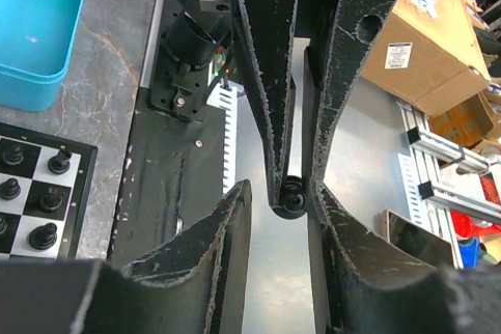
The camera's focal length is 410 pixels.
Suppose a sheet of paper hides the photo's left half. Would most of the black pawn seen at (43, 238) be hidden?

yes

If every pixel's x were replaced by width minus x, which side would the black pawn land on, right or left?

right

